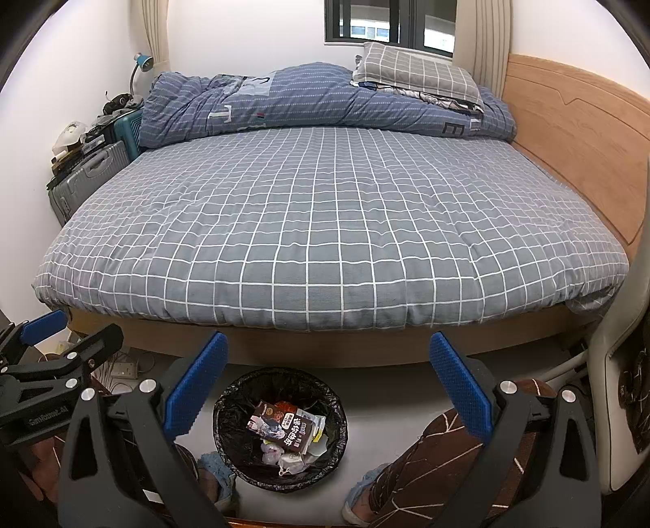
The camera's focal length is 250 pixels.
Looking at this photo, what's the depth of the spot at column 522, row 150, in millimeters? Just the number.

946

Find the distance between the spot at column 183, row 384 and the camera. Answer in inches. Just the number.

2.7

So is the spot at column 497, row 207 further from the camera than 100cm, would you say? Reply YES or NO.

NO

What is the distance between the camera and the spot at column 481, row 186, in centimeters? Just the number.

57.8

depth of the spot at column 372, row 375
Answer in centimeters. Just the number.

74.3

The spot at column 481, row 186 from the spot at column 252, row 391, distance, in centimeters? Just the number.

79.3

